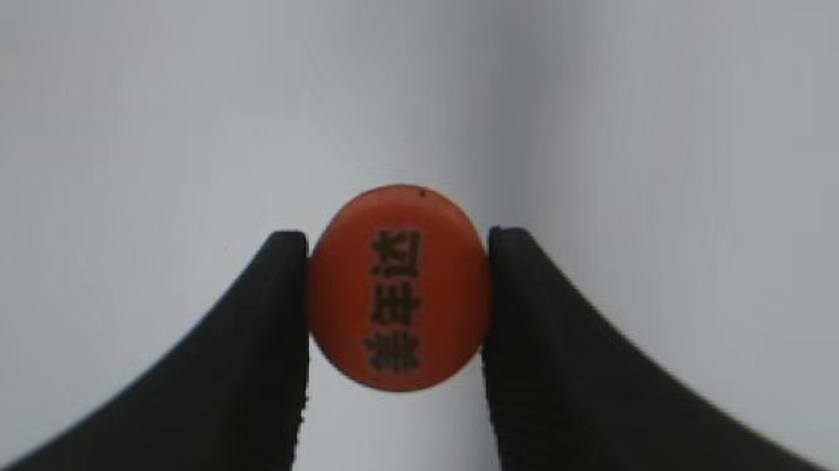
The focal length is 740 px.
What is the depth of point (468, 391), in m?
0.325
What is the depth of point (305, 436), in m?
0.325
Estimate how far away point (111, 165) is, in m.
0.312
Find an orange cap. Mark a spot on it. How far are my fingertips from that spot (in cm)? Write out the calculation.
Where the fingertips would meet: at (400, 288), depth: about 12.1 cm
Orange cap: at (400, 285), depth: about 10.8 cm
Forward = object depth - fingertip depth = 10.8 - 12.1 = -1.3 cm
Right of the fingertips: about 0.0 cm
Down from the fingertips: about -0.3 cm
Total distance = sqrt(forward^2 + right^2 + down^2) = sqrt((-1.3)^2 + 0.0^2 + (-0.3)^2) = 1.3 cm
